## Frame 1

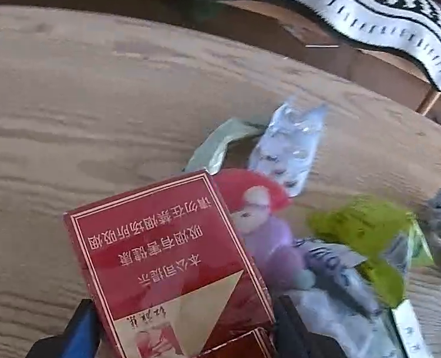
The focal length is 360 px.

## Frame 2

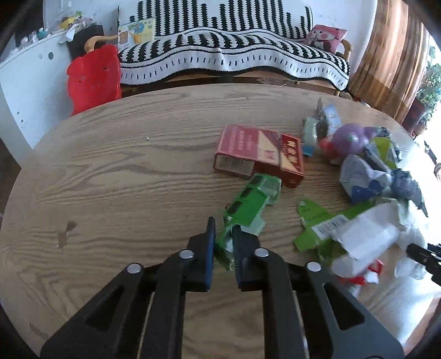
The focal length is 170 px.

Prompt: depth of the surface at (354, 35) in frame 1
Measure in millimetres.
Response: The surface at (354, 35) in frame 1 appears at a camera distance of 885 millimetres.

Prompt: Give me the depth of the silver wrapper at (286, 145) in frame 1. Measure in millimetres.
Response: The z-distance from the camera to the silver wrapper at (286, 145) in frame 1 is 250 millimetres.

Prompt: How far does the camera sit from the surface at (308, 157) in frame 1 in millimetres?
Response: The distance between the lens and the surface at (308, 157) in frame 1 is 256 millimetres.

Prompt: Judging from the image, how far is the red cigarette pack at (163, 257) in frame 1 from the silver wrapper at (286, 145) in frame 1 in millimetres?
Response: Going straight from the red cigarette pack at (163, 257) in frame 1 to the silver wrapper at (286, 145) in frame 1 covers 158 millimetres.

